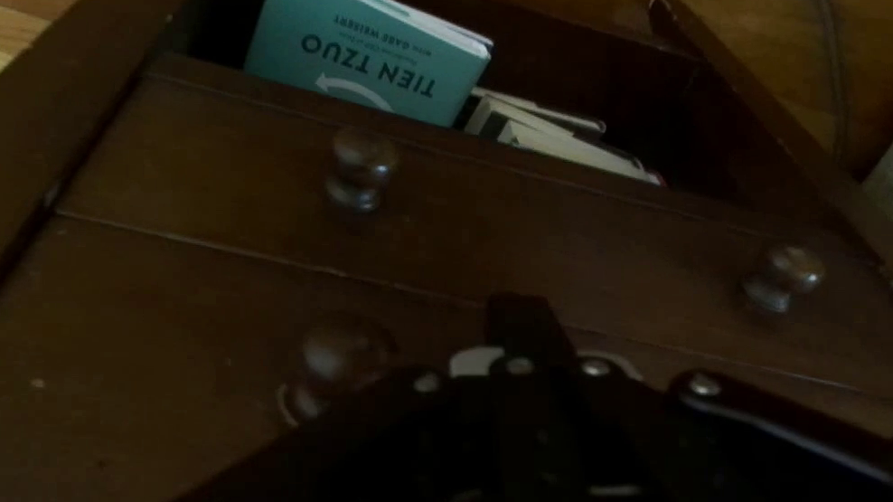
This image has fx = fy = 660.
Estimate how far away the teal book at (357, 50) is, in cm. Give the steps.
Actual size: about 15.6 cm
Edges: (262, 8), (465, 99)
Apparent size = sqrt((465 - 262)^2 + (99 - 8)^2) = 222 px
Distance from the camera = focal length * actual size / apparent size = 660 * 15.6 / 222 = 46.4 cm
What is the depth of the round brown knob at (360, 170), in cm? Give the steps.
Actual size: about 2.9 cm
Edges: (351, 209), (370, 133)
Apparent size = sqrt((370 - 351)^2 + (209 - 133)^2) = 78 px
Distance from the camera = focal length * actual size / apparent size = 660 * 2.9 / 78 = 24.5 cm
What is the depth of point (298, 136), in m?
0.27
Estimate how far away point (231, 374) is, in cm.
17.7
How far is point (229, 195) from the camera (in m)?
0.23
